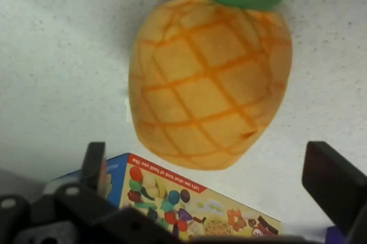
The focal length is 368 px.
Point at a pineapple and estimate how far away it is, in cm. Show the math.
Location: (209, 83)
Edges: (140, 27), (292, 55)
Size in the image = √((292 - 140)² + (55 - 27)²) = 155 px
True size ≈ 7.5 cm
Distance = focal length × true size / size in the image = 368 × 7.5 / 155 = 17.8 cm
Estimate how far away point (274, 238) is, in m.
0.098
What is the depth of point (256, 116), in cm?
16.8
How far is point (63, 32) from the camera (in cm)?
23.8
